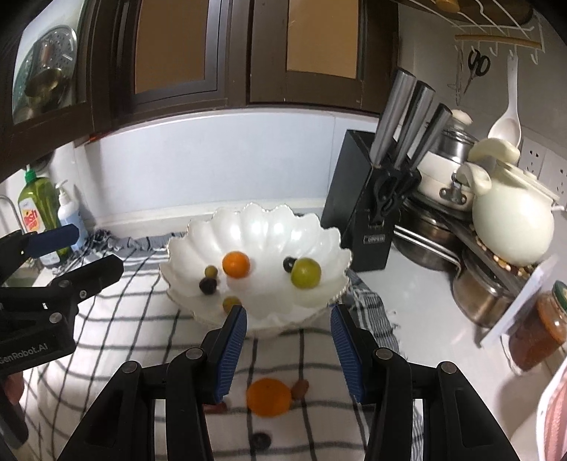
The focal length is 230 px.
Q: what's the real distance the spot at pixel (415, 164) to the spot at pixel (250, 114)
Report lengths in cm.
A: 30.4 cm
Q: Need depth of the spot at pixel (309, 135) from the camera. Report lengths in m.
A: 0.437 m
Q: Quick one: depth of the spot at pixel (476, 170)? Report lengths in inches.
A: 7.8 in
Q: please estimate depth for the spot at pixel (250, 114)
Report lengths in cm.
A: 39.7 cm
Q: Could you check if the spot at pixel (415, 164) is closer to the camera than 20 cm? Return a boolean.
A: false
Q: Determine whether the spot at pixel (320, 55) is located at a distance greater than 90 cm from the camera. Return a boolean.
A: false
